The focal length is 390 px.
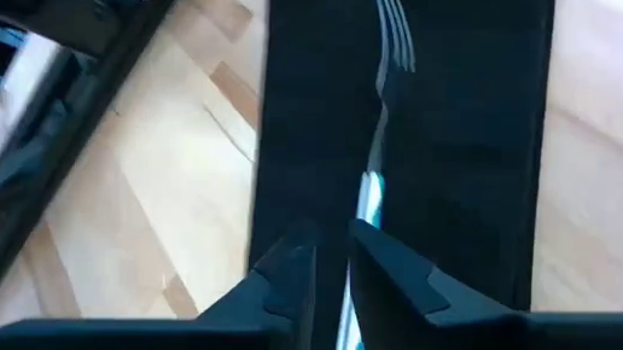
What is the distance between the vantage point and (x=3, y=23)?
23.1 cm

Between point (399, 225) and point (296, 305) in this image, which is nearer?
point (296, 305)

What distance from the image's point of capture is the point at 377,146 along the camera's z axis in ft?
0.555

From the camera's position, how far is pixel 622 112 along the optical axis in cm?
13.4

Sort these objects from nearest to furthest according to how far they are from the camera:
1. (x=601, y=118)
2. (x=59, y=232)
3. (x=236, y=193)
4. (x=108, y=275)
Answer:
(x=601, y=118)
(x=236, y=193)
(x=108, y=275)
(x=59, y=232)

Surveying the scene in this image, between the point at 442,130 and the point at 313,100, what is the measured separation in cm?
6.4

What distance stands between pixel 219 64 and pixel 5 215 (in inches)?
8.89

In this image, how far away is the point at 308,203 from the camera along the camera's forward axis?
18.3 centimetres

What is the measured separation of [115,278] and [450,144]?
22.5cm

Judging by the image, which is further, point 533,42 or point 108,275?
point 108,275

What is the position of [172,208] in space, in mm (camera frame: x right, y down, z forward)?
(-86, 20, 240)

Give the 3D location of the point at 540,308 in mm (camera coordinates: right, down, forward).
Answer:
(79, 46, 136)

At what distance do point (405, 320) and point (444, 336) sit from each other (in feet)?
0.044

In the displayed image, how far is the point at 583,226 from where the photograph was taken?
0.439 ft

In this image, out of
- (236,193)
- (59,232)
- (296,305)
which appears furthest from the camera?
(59,232)

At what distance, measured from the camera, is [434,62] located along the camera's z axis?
0.531 ft

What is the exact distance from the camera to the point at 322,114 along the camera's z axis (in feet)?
0.611

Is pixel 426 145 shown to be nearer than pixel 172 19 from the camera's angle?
Yes

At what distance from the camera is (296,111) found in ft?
0.637

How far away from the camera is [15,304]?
319mm

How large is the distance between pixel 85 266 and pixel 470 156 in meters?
0.266

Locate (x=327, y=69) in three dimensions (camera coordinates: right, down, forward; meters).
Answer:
(0.008, -0.051, 0.188)
